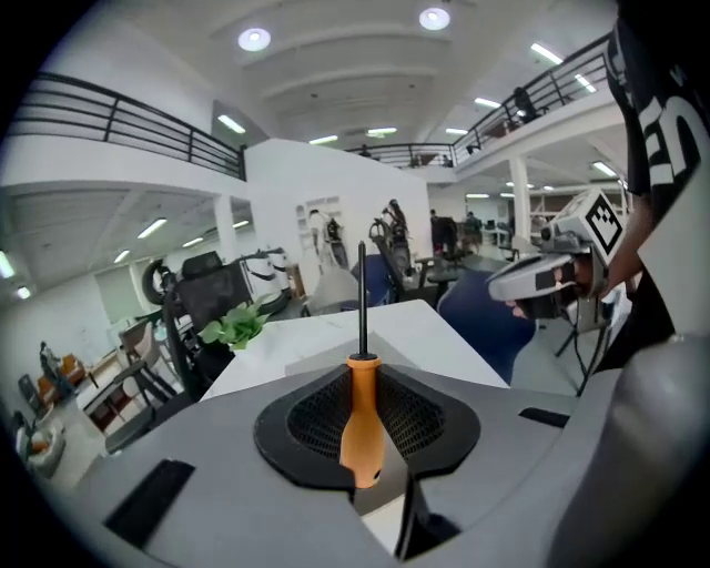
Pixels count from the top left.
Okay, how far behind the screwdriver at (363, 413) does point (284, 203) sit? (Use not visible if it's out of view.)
Roughly 3.06 metres.
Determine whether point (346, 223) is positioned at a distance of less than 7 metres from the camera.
yes
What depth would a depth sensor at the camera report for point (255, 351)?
Roughly 0.40 metres.
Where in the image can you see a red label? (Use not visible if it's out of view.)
not visible
